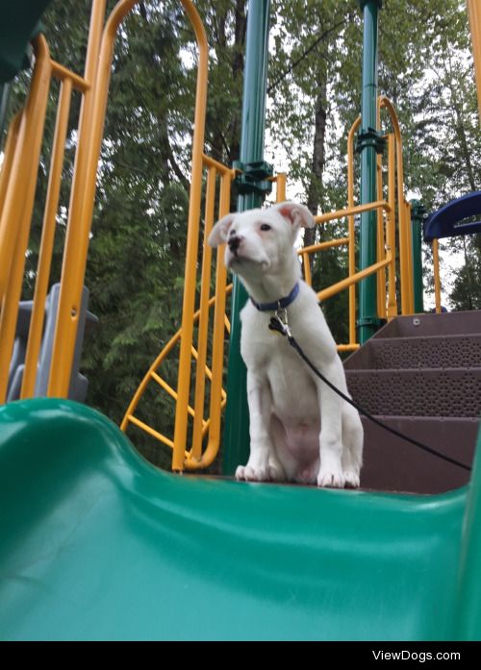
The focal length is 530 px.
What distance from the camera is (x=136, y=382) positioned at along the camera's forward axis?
701cm

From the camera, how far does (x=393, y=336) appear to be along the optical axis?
12.7ft

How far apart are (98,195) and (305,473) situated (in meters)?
6.88

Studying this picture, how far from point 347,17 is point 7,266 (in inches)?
513

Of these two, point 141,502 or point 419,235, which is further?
point 419,235

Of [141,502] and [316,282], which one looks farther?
[316,282]

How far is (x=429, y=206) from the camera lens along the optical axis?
1499cm

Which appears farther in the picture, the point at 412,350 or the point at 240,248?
the point at 412,350

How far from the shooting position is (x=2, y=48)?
1.22 meters

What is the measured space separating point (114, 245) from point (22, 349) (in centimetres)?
547

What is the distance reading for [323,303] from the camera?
1027 cm

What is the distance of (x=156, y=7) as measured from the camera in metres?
8.85

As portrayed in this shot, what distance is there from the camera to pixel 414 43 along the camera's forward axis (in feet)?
42.3

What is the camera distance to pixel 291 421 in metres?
2.09

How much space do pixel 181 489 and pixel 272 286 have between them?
3.18 ft

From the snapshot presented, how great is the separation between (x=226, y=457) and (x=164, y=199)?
21.2 feet

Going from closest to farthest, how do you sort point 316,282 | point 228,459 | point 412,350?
point 228,459 < point 412,350 < point 316,282

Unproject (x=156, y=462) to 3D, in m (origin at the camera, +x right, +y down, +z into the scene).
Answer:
(-1.13, 1.71, 7.14)

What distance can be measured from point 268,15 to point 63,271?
2026mm

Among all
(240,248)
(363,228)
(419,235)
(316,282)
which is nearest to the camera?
(240,248)

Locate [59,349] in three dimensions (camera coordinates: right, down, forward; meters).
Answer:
(-0.51, 0.04, 1.49)

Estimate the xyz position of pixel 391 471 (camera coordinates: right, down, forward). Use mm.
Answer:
(705, 639, 2496)

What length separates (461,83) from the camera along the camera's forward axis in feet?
57.1
